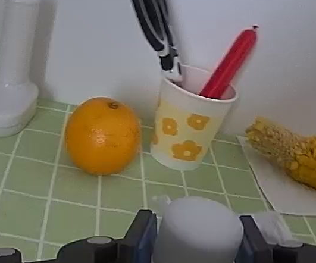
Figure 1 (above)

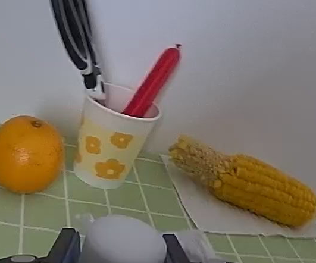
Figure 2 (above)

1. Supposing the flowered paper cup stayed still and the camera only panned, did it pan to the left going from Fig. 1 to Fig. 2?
no
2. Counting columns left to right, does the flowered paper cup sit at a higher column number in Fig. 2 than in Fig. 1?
no
